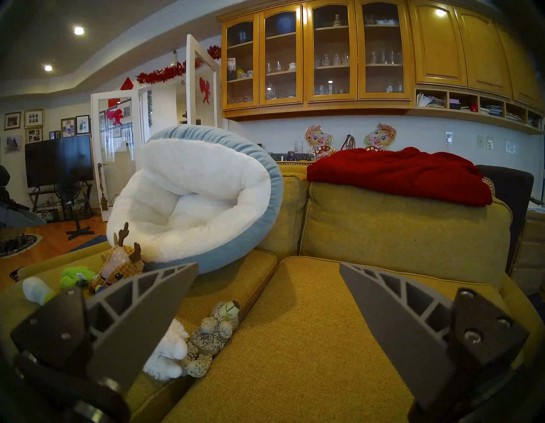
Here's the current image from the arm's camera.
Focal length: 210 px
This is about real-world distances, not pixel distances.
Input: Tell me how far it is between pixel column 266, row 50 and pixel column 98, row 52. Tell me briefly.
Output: My estimate is 9.1 feet.
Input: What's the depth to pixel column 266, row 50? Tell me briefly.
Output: 5.8 feet from the camera.
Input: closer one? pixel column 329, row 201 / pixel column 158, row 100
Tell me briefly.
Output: Should be pixel column 329, row 201.
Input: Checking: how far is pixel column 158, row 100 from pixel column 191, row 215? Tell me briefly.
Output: approx 10.3 feet
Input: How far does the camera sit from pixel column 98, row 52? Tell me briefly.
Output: It's about 7.8 feet away.
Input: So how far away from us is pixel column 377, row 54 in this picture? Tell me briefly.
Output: Approximately 4.8 feet.
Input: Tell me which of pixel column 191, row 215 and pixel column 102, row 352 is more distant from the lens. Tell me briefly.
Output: Looks like pixel column 191, row 215.
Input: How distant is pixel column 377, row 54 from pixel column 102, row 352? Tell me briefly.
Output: About 7.0 feet apart.
